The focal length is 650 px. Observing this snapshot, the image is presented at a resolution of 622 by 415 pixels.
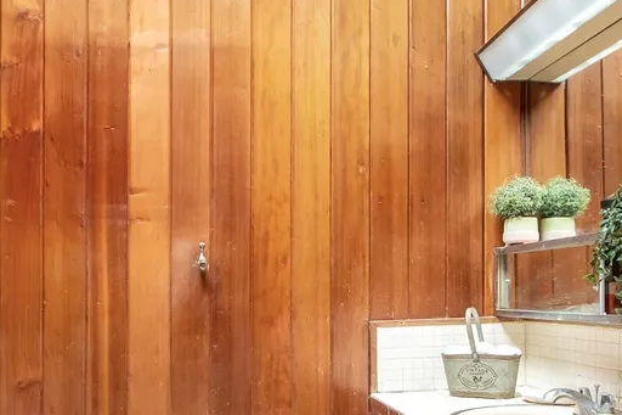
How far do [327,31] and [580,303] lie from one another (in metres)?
1.16

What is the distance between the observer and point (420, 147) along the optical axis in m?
2.25

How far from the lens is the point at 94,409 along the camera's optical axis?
75.9 inches

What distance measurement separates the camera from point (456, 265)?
2231 millimetres

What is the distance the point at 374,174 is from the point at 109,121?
2.83 ft

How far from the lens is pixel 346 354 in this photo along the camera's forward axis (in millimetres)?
2118

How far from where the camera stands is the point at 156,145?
6.80 feet

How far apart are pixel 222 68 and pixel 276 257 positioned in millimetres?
621

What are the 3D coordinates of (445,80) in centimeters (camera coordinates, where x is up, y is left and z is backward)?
(41, -45, -230)

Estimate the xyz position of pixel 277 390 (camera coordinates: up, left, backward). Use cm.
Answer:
(-60, 11, -206)

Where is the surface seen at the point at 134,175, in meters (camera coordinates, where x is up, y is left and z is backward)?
(0.09, 0.55, -2.05)

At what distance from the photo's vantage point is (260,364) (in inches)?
80.9

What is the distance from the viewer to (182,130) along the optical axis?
2093mm

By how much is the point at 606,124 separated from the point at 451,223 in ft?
1.80

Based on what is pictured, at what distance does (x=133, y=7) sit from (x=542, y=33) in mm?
1239

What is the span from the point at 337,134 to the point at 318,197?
22 centimetres

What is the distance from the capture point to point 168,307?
202 centimetres

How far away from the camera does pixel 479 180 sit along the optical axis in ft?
7.50
